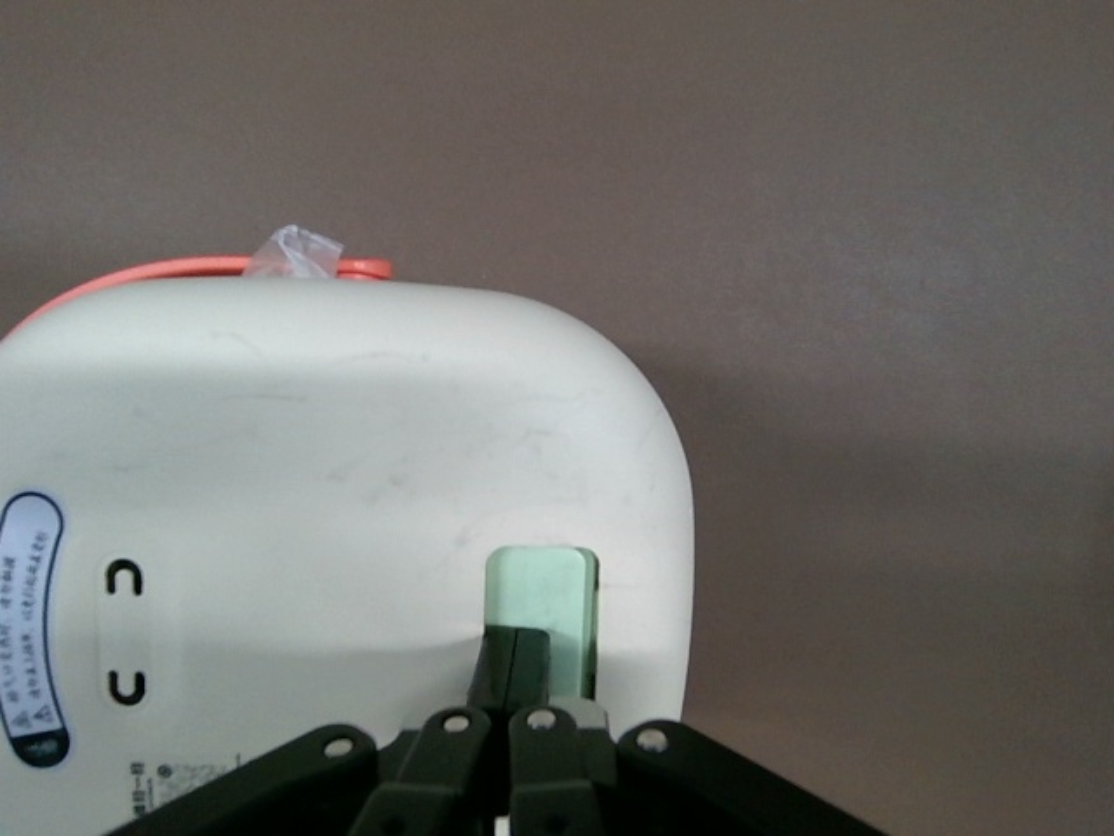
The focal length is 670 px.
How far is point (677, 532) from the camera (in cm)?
15.7
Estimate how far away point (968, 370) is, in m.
0.328
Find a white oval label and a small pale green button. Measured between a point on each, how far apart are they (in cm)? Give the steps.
White oval label: pixel (32, 629), depth ~ 14.5 cm
Small pale green button: pixel (543, 601), depth ~ 14.9 cm
Difference in the image plane ~ 11.2 cm
Depth difference = 14.9 - 14.5 = 0.4 cm
Straight-line distance = sqrt(difference in the image plane**2 + depth difference**2) = sqrt(11.2**2 + 0.4**2) = 11.2 cm
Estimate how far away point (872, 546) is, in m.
0.336
